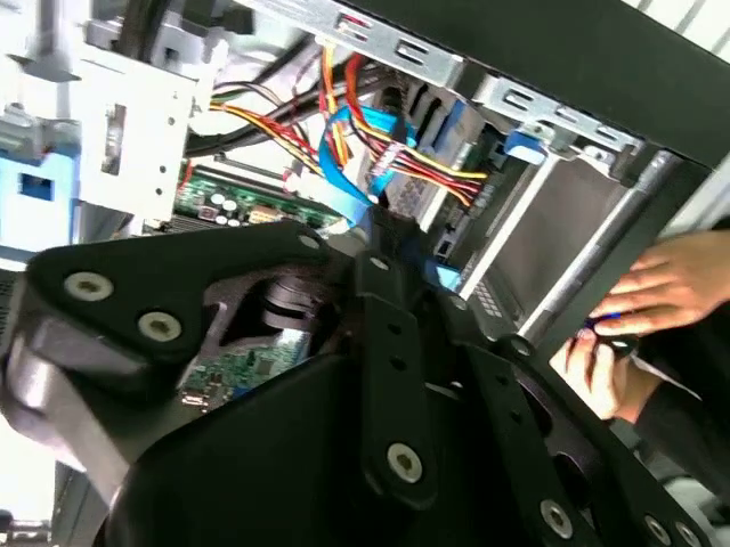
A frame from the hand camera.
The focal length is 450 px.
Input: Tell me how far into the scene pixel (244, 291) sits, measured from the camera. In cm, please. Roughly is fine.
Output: It's about 9 cm away.
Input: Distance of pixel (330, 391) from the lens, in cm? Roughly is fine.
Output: Roughly 8 cm from the viewpoint.
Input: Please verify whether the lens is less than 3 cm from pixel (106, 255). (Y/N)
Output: N.
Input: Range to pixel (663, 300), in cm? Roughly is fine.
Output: Roughly 44 cm from the viewpoint.
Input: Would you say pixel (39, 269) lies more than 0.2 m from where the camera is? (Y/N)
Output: N.
